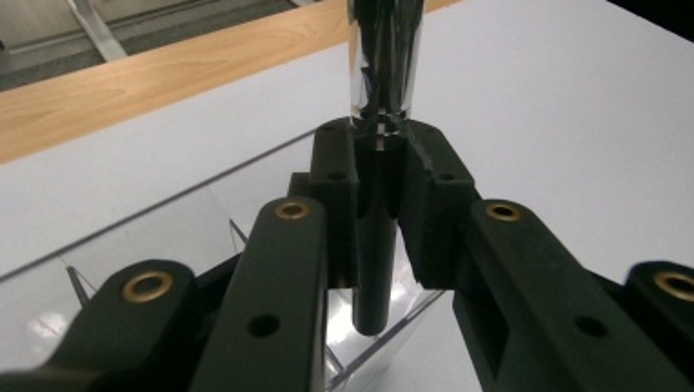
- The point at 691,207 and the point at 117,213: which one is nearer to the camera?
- The point at 117,213.
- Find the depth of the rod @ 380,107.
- 99 mm.
